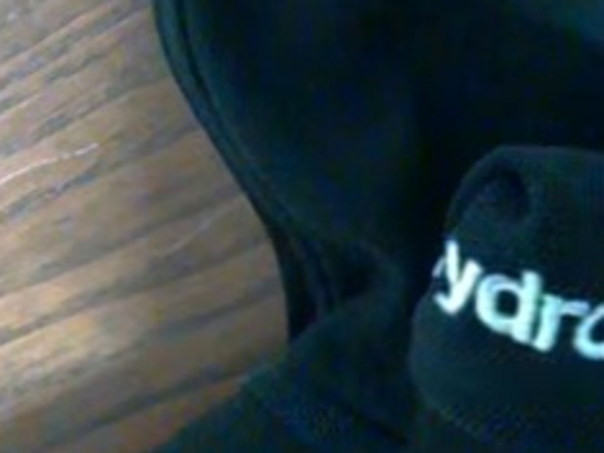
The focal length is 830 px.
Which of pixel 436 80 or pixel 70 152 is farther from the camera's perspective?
pixel 70 152

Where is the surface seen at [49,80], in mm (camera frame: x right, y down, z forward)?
(-41, -24, 150)

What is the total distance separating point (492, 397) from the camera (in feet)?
0.300

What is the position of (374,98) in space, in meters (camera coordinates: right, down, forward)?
(0.012, -0.020, 0.128)

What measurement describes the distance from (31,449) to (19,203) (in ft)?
0.144

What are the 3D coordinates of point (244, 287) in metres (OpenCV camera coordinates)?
(-0.009, 0.010, 0.144)

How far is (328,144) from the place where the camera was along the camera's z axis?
127 millimetres

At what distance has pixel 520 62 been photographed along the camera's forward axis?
0.123 m

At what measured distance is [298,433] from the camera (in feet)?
0.394

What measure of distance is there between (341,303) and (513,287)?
45 mm

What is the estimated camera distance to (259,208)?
0.441 feet

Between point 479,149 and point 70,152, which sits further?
point 70,152

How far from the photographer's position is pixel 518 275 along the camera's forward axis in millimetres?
87

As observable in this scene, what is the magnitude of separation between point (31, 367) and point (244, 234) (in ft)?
0.152

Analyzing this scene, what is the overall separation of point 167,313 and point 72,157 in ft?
0.100

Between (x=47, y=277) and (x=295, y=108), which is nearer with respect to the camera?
(x=295, y=108)

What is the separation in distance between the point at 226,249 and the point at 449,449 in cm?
6.0

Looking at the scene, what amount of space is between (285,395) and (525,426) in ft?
0.132

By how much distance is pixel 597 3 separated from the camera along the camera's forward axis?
0.387 feet

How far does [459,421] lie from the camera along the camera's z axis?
94 millimetres

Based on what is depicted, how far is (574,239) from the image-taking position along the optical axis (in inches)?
3.44
